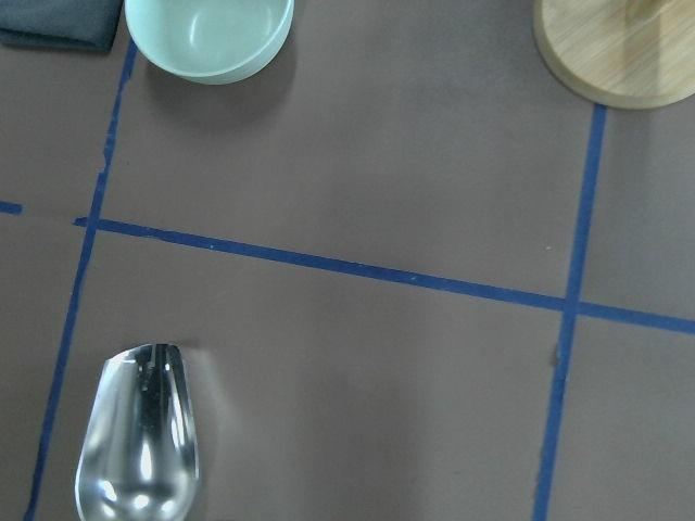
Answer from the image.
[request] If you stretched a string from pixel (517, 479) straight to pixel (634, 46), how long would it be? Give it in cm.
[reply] ~33.5 cm
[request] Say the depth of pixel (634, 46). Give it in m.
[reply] It's roughly 0.376 m from the lens.
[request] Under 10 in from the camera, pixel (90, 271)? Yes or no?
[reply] No.
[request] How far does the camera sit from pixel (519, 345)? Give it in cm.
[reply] Somewhere near 38.0 cm.
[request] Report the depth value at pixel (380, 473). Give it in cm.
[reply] 38.6 cm.
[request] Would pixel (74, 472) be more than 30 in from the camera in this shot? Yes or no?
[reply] No.
